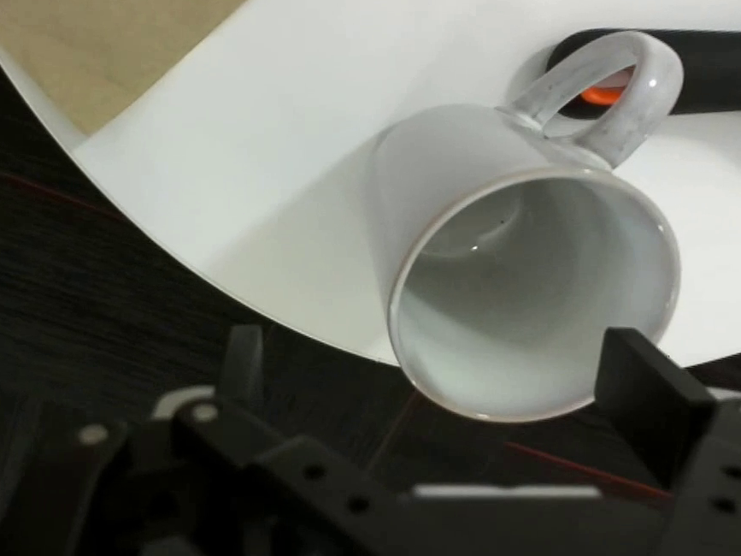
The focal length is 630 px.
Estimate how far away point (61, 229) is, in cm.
106.8
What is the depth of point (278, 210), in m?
0.31
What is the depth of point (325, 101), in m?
0.28
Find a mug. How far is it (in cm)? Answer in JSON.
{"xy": [523, 245], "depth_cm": 28.9}
